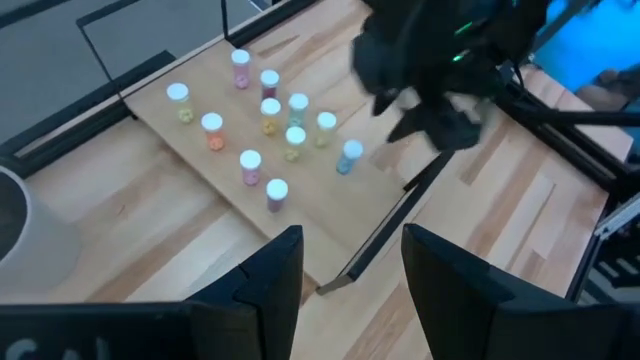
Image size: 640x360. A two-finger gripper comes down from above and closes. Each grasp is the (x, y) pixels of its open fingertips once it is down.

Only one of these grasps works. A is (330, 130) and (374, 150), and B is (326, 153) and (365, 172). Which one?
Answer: B

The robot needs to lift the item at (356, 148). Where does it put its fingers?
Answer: [[333, 151], [362, 167]]

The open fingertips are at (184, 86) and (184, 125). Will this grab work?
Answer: Yes

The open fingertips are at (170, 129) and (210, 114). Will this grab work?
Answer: No

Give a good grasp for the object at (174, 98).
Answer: [[165, 109], [198, 101]]

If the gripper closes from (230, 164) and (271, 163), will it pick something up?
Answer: Yes

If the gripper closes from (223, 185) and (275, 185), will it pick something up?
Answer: No

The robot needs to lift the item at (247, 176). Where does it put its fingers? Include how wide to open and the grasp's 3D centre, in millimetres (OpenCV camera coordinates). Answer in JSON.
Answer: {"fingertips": [[234, 170], [268, 169]], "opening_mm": 45, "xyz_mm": [-96, -18, 437]}

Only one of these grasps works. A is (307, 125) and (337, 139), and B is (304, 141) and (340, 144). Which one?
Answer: A

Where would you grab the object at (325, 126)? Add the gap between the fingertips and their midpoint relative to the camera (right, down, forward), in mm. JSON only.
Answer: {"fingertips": [[308, 126], [337, 137]], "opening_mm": 46, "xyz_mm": [0, -76, 482]}

